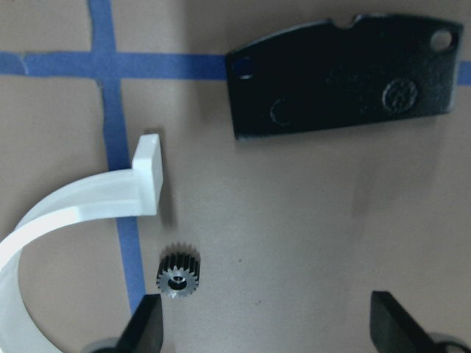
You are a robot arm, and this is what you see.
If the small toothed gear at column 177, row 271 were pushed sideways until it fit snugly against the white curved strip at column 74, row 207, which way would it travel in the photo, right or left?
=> left
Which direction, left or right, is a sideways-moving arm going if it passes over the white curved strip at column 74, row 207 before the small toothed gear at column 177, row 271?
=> right
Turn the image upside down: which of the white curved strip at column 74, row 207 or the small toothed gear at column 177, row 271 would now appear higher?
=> the small toothed gear
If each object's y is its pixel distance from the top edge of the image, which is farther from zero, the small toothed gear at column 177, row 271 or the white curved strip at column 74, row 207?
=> the small toothed gear
